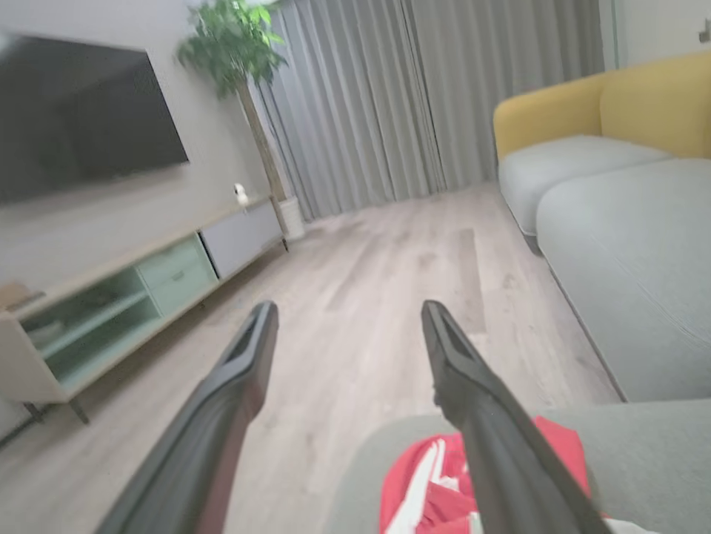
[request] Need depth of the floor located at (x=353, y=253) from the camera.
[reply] around 2.50 meters
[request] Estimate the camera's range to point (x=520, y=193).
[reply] around 1.69 meters
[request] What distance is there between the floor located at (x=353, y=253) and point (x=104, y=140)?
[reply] around 1.56 meters
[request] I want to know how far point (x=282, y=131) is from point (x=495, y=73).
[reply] around 2.08 meters
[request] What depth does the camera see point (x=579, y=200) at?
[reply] around 1.14 meters
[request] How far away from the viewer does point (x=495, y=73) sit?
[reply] around 3.16 meters
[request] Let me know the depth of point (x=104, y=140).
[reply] around 1.88 meters
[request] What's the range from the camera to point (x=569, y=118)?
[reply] around 2.37 meters
